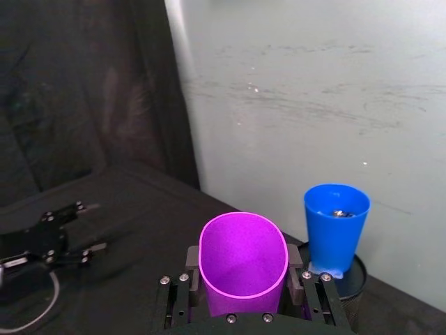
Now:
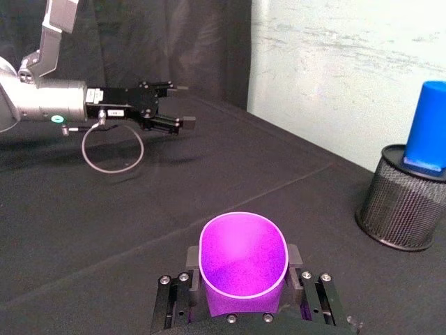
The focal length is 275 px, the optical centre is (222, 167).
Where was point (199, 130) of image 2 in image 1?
[133, 223]
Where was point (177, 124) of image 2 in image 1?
[84, 259]
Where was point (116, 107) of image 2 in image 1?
[14, 258]
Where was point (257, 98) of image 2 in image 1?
[203, 150]
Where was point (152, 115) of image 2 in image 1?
[56, 256]
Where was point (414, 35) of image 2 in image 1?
[323, 87]
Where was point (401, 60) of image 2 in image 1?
[319, 110]
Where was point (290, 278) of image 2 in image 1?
on the gripper
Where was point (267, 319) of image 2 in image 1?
on the gripper
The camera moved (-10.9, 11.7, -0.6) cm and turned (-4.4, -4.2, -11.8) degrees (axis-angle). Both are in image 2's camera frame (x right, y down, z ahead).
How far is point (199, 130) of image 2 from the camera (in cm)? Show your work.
In image 1: (133, 223)
Lens distortion: small
With the camera's turn undone = (133, 223) rotated by (4.4, 4.2, 11.8) degrees = (148, 184)
Disparity in y = 184 - 130 = 54 px
Pixels from centre = 184 - 167 = 17 px
Depth = (focal length · move down - pixels from centre · move ahead) / disparity = (275 · 11.7 - 17 · (-0.6)) / 54 = (3217.5 - (-10.2)) / 54 = 3227.7 / 54 = 59.8 cm
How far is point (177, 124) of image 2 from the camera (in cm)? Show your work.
In image 1: (84, 259)
Lens distortion: small
With the camera's turn undone = (84, 259) rotated by (4.4, 4.2, 11.8) degrees = (98, 207)
Disparity in y = 207 - 124 = 83 px
Pixels from centre = 207 - 167 = 40 px
Depth = (focal length · move down - pixels from centre · move ahead) / disparity = (275 · 11.7 - 40 · (-0.6)) / 83 = (3217.5 - (-24)) / 83 = 3241.5 / 83 = 39.1 cm
